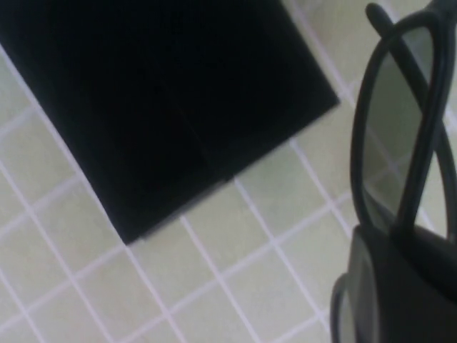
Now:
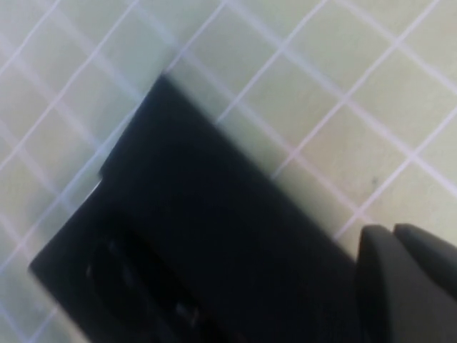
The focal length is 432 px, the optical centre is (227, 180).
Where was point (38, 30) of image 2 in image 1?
out of view
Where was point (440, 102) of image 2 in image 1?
out of view
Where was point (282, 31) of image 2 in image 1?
out of view
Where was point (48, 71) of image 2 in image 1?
out of view
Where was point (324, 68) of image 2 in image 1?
out of view
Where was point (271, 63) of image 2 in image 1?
out of view
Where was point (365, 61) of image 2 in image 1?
out of view
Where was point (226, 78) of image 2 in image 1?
out of view
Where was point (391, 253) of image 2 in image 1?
on the gripper
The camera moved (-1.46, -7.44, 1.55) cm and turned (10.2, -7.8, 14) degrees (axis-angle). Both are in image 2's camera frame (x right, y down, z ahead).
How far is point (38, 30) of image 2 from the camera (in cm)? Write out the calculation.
Match in image 1: out of view, so can't triangulate
Depth ≈ 30.6 cm
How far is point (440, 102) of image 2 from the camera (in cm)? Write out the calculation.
Match in image 1: out of view, so can't triangulate
Depth ≈ 24.0 cm
